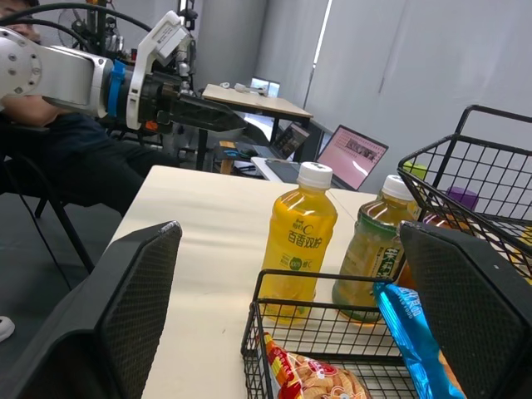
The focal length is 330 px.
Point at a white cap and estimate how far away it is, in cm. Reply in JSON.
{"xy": [314, 174], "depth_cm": 29.6}
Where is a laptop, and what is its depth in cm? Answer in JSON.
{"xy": [350, 153], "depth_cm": 132.2}
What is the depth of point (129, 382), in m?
0.066
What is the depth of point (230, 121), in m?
0.369
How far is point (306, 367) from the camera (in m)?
0.211
